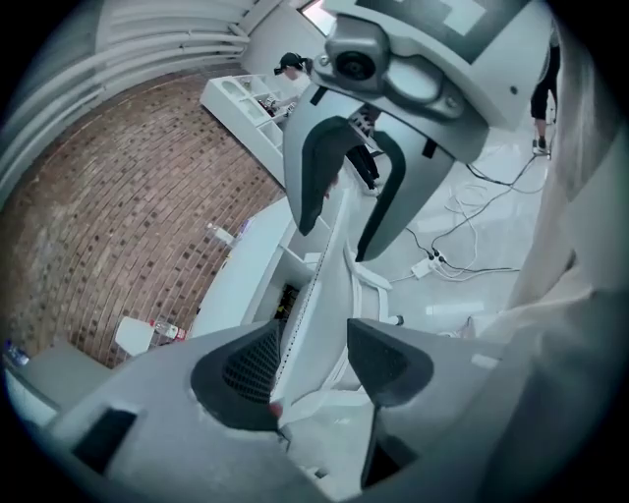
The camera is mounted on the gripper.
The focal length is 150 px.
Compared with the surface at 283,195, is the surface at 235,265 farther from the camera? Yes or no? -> no
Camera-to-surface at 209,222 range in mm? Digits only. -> 1008
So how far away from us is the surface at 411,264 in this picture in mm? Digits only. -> 894
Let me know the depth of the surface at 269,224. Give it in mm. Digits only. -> 773
